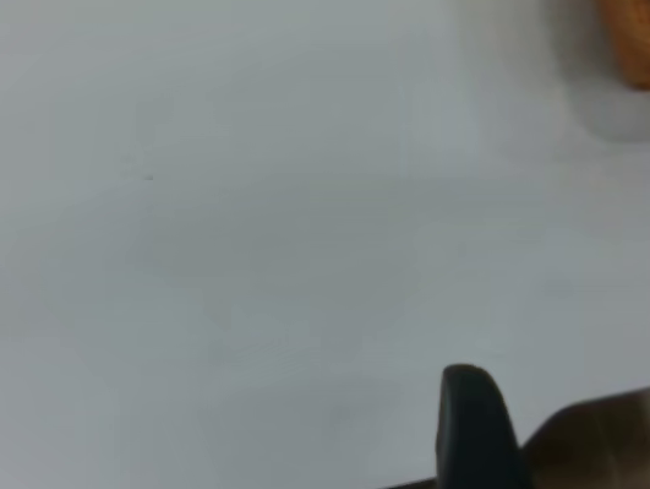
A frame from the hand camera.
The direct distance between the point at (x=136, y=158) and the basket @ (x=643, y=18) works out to 33 centimetres.
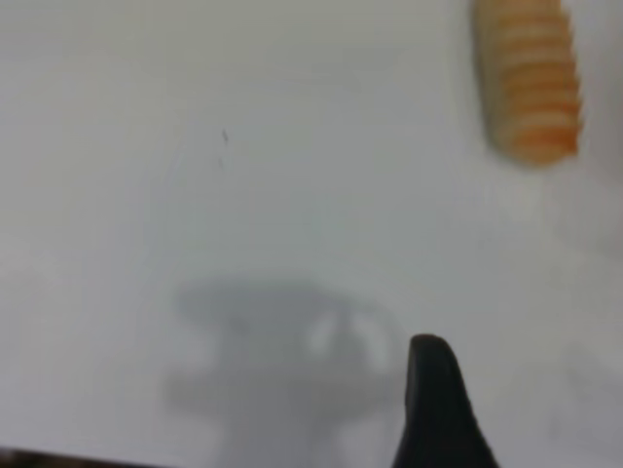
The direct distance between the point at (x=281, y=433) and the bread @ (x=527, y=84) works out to 28 centimetres.
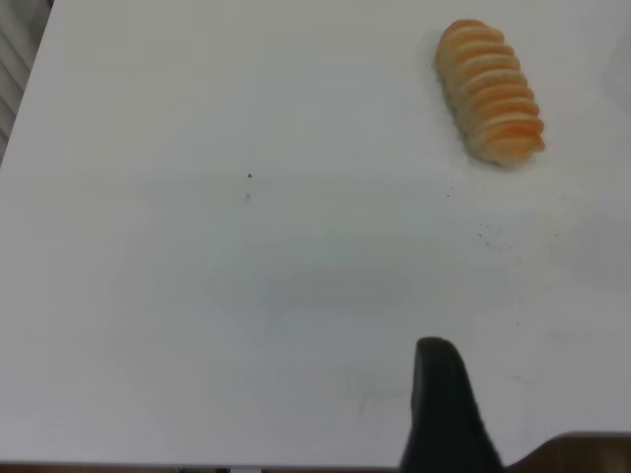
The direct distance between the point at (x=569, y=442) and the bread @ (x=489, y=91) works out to 27 centimetres.
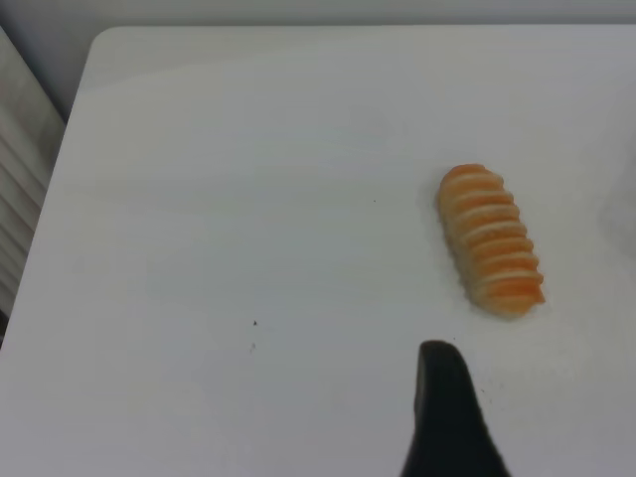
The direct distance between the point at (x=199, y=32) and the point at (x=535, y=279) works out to 45 centimetres.
